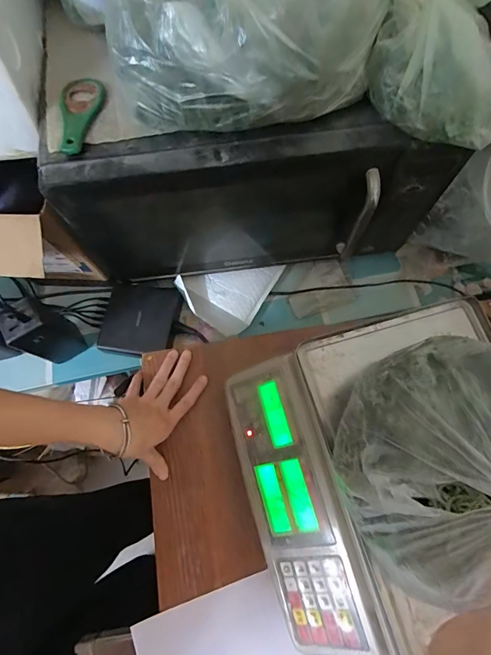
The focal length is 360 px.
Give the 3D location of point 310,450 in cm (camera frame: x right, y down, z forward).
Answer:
(6.5, 12.2, 35.7)

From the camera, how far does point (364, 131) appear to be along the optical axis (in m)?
0.353

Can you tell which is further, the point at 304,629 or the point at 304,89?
the point at 304,629

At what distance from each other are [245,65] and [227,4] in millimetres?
40

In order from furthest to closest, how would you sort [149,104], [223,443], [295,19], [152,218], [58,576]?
1. [58,576]
2. [223,443]
3. [152,218]
4. [149,104]
5. [295,19]

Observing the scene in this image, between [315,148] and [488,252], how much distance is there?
33.9 centimetres

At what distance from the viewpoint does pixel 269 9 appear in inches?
10.19

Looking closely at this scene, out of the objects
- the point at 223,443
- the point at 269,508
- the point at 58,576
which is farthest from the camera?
the point at 58,576

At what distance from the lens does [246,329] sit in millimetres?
564

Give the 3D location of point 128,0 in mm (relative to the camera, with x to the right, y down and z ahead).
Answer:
(-97, -271, 298)

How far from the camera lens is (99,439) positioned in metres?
0.360

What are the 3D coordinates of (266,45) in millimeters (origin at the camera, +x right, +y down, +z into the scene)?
(16, -214, 271)

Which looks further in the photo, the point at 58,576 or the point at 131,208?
the point at 58,576

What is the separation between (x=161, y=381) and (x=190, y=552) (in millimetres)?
203

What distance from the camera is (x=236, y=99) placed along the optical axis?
0.306 m

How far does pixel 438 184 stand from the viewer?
413 millimetres

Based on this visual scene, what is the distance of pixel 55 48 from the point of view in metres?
0.424

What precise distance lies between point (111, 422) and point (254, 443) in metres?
0.152

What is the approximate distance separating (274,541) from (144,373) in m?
0.253

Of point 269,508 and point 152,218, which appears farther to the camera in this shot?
point 152,218

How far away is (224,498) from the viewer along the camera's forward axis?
0.439 m

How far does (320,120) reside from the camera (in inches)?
13.88

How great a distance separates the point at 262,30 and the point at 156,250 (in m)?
0.296
